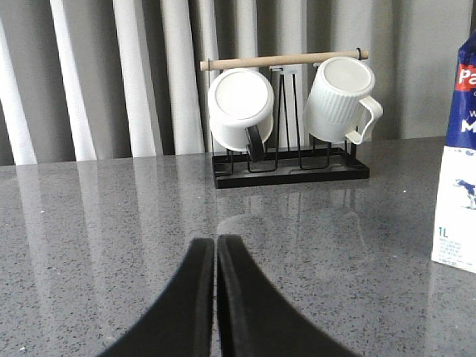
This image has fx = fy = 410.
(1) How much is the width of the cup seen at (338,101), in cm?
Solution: 9.7
